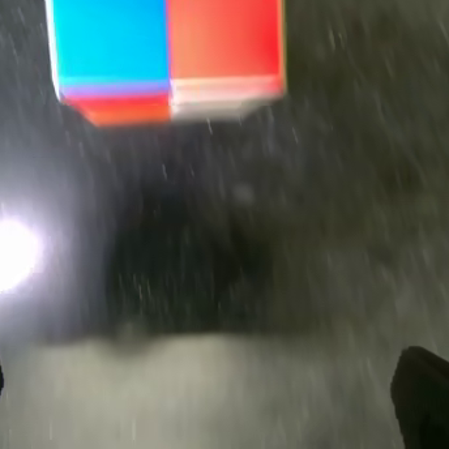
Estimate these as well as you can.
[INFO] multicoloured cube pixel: (165, 46)
